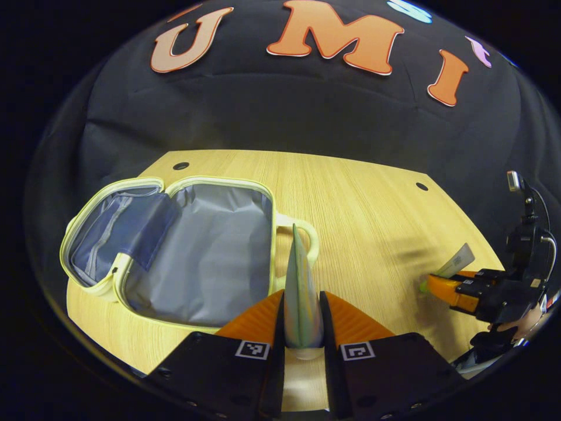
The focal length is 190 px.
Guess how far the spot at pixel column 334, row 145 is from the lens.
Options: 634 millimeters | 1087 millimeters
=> 634 millimeters
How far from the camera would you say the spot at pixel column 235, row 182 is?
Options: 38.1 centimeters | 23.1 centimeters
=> 38.1 centimeters
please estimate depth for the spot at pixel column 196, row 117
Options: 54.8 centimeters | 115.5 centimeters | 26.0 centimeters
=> 54.8 centimeters
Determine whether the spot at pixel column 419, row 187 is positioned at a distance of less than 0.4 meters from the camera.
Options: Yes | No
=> No
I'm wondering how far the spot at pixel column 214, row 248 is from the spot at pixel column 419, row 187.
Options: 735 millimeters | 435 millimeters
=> 735 millimeters
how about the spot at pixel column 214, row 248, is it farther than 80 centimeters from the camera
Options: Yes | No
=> No
